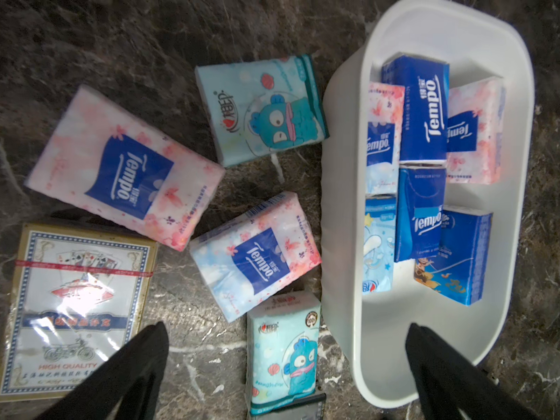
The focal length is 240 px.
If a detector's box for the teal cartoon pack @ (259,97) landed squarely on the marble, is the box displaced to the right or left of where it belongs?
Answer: Left
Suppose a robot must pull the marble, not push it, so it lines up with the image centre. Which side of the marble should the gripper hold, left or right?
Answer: Right
